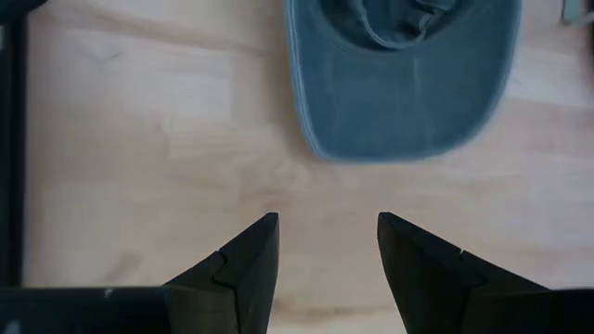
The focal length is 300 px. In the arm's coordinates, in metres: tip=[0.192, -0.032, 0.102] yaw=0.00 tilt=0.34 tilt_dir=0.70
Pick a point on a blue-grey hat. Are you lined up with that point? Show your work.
Blue-grey hat: pixel (399, 84)
Where the gripper would land: (273, 176)
Offset right in the image ≈ 0.094 m
Offset up in the image ≈ 0.066 m
Image right, in the arm's axes = (cos(yaw), sin(yaw)) = (cos(0.00), sin(0.00)) = (1.000, 0.000)
Image up, in the arm's axes = (-sin(yaw), cos(yaw)) = (0.000, 1.000)
Move = offset right × image right + offset up × image up = 0.094 × (1.000, 0.000) + 0.066 × (0.000, 1.000) = (0.094, 0.066) m
New position = tip + move = (0.192, -0.032) + (0.094, 0.066) = (0.286, 0.034) m
Distance to move = √(0.094² + 0.066²) = 0.115 m
Lined up (within 0.02 m)? 0.115 ≥ 0.02, so no
